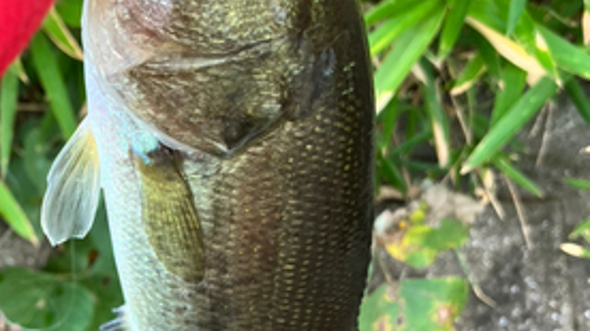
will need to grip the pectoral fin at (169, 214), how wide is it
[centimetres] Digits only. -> 1.9
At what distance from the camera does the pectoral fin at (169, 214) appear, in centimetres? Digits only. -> 33.4
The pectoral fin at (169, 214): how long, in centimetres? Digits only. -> 4.8
